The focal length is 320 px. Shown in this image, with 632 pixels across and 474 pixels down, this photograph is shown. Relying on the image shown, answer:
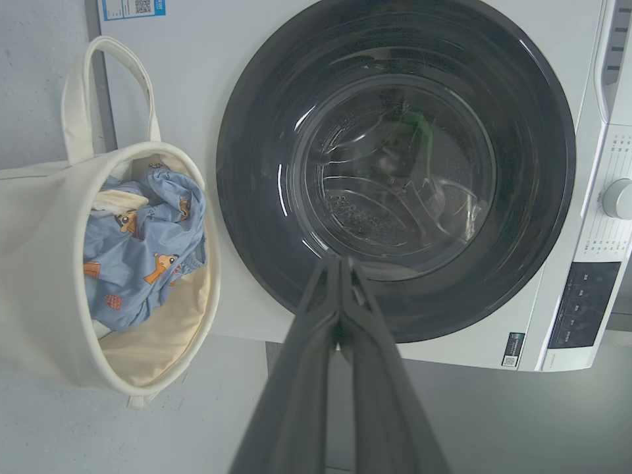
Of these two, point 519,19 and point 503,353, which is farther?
point 503,353

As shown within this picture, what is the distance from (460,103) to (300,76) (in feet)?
0.72

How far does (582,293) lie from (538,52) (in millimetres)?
372

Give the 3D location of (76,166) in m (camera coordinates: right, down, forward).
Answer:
(-0.216, -0.064, 0.307)

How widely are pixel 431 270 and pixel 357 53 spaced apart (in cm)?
32.7

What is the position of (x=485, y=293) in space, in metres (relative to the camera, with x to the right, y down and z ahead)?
(0.248, 0.084, 0.455)

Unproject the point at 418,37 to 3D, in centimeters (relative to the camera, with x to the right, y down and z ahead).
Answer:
(12.6, -24.8, 38.3)

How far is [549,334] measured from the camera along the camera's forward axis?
0.50 meters

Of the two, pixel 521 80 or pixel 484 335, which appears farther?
pixel 484 335

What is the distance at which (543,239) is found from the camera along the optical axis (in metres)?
0.41

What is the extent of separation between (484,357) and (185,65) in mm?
660

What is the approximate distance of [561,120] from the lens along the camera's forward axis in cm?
36.9

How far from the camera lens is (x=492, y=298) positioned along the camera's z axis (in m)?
0.45

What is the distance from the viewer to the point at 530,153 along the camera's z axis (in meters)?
0.40

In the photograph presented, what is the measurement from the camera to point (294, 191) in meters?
0.51

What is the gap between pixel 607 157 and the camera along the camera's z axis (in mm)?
403

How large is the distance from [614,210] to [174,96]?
0.67 metres

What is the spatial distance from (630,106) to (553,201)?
6.54 inches

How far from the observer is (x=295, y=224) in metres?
0.52

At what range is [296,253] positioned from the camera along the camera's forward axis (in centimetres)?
51.5
